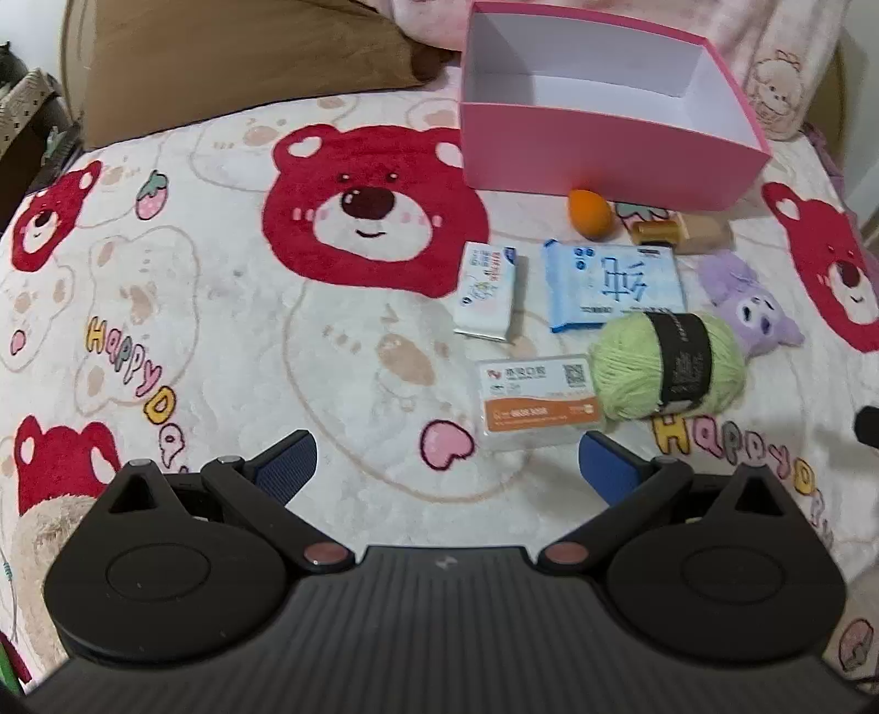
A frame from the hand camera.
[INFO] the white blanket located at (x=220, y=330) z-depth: 33.3cm
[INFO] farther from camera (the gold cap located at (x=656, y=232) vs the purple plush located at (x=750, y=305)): the gold cap
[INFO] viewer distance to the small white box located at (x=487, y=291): 32.0cm
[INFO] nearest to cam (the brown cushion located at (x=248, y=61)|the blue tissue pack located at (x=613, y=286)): the blue tissue pack
